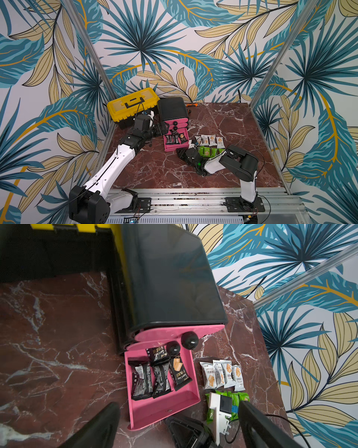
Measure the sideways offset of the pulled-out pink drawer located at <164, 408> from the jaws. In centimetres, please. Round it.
3 cm left

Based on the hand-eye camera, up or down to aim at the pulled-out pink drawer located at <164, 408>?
Down

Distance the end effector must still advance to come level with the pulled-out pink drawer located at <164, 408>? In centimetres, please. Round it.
13 cm

